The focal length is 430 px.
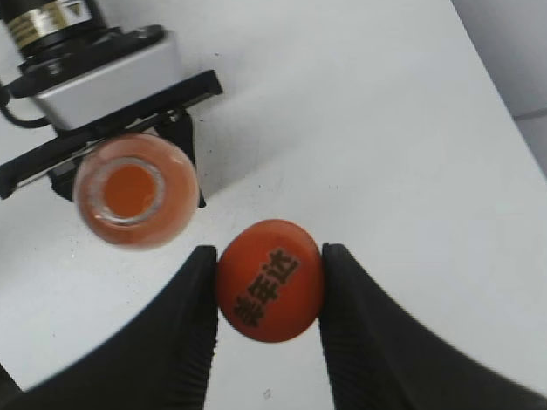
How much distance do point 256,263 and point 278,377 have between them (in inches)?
13.28

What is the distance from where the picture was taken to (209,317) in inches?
4.09

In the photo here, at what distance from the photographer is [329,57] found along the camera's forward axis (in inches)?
16.64

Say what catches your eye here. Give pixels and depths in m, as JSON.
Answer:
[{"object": "cap", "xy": [270, 279], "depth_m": 0.107}]

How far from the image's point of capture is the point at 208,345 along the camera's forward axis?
0.338ft

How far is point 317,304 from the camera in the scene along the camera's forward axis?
110mm

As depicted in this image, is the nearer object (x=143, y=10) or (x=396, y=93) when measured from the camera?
(x=143, y=10)

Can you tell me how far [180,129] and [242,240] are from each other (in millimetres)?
209

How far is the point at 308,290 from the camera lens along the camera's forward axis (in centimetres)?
10.8

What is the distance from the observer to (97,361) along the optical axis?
0.07 metres

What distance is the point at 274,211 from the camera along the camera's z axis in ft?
1.35

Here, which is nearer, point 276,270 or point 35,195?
point 276,270

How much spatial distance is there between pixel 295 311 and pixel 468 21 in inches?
18.92

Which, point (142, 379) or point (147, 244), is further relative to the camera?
point (147, 244)

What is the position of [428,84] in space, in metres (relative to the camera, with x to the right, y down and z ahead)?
(0.162, -0.126, 0.443)

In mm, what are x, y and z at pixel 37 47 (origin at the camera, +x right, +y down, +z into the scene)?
(-125, -83, 226)

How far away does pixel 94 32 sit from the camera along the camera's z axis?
0.23 m
